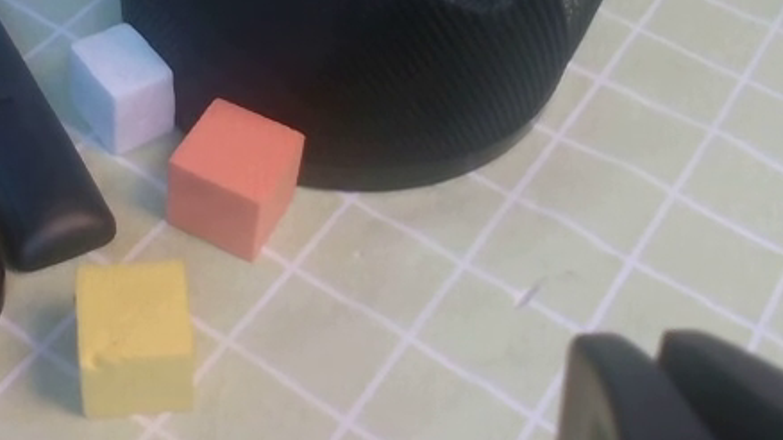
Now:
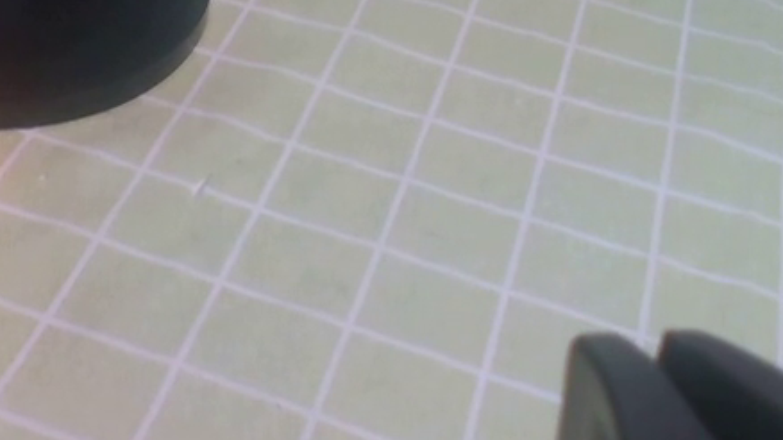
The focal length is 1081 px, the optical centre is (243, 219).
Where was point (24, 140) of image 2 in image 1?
[342, 205]
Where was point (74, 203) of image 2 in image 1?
[388, 290]
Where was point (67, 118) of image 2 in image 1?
[391, 190]
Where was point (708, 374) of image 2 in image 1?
on the gripper
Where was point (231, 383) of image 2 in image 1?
out of view
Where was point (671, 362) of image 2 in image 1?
on the gripper
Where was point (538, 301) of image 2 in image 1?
out of view
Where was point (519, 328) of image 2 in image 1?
out of view
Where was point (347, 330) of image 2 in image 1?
out of view
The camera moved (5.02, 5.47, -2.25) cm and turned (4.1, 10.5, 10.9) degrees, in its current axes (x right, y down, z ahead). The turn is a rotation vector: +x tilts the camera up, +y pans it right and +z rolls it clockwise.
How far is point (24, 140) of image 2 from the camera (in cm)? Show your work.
In image 1: (342, 205)
Lens distortion: small
Without the rotation = (342, 205) rotated by (-4.1, -10.5, -10.9) degrees = (147, 283)
Parallax in y = 283 - 140 = 143 px
Pixels from centre = 283 - 219 = 64 px
Depth = (focal length * move down - pixels from centre * move ahead) / parallax = (1081 * 5.47 - 64 * (-2.25)) / 143 = (5913.07 - (-144)) / 143 = 6057.07 / 143 = 42.4 cm
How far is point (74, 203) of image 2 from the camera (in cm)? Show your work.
In image 1: (388, 290)
Lens distortion: small
Without the rotation = (388, 290) rotated by (-4.1, -10.5, -10.9) degrees = (209, 357)
Parallax in y = 357 - 203 = 154 px
Pixels from centre = 357 - 219 = 138 px
Depth = (focal length * move down - pixels from centre * move ahead) / parallax = (1081 * 5.47 - 138 * (-2.25)) / 154 = (5913.07 - (-310.5)) / 154 = 6223.57 / 154 = 40.4 cm
